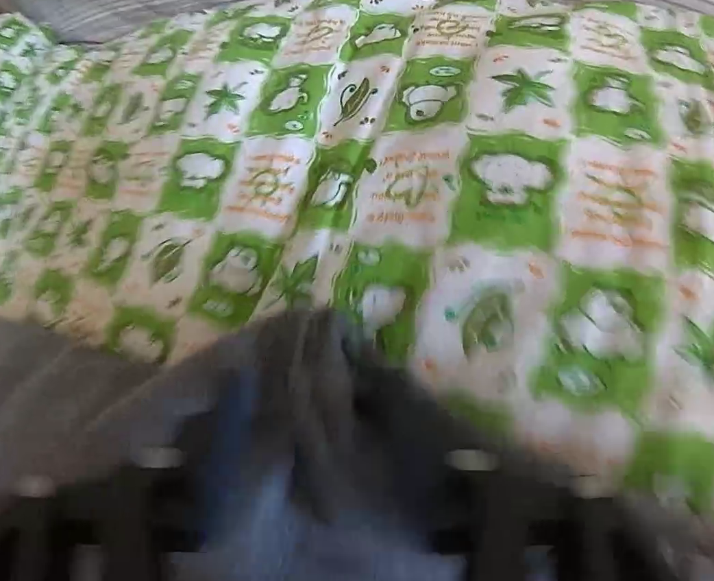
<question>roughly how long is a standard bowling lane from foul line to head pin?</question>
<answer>It's about 60 feet, or roughly 18.3 m.</answer>
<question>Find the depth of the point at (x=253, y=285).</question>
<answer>0.18 m.</answer>
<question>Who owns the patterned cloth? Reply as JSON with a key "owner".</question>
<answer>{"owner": "can't tell from the photo"}</answer>
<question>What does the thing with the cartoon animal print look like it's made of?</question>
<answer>It looks like soft fabric, probably a bedding-type textile.</answer>
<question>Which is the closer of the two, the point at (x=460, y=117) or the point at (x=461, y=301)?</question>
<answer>The point at (x=461, y=301).</answer>
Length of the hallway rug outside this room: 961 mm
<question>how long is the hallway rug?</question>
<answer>The hallway rug is 961 mm long.</answer>
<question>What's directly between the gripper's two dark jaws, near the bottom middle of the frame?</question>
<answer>bunched-up grey cloth</answer>
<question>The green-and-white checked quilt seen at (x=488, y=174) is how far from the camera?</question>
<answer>0.14 m.</answer>
